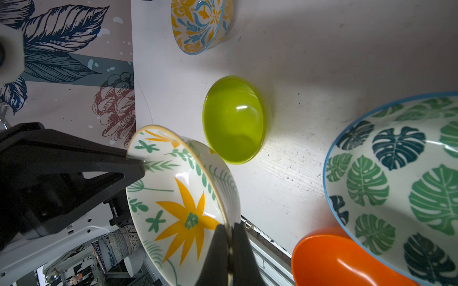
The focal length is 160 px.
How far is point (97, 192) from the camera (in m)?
0.121
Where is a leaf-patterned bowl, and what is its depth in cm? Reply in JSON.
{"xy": [390, 176], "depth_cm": 14.8}
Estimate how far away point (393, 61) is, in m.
0.151
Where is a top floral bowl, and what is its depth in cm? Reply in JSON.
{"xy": [201, 19], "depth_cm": 28.0}
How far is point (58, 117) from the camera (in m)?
0.473
